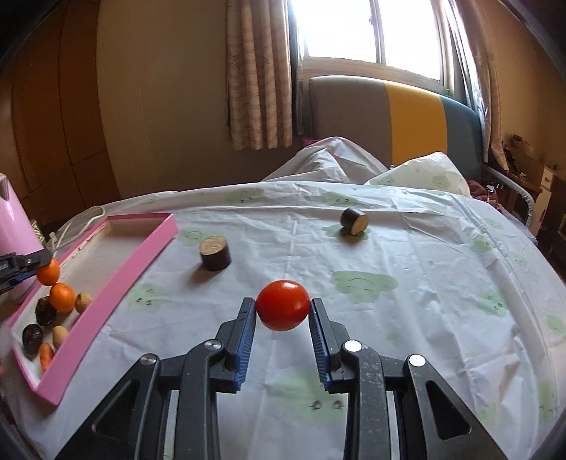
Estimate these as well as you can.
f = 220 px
**In three-dimensional space, how far apart are the surface at (x=198, y=95) and the surface at (x=462, y=296)? Report lengths in inches.**
It comes to 55.1 in.

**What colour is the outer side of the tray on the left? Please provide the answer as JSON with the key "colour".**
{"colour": "pink"}

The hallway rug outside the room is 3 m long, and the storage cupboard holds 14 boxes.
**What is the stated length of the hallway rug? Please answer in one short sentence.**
The hallway rug is stated to be 3 m long.

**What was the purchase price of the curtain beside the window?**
Cannot be determined from the photo.

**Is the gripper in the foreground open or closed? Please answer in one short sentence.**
The gripper is partly open, with its two fingers apart around a round object.

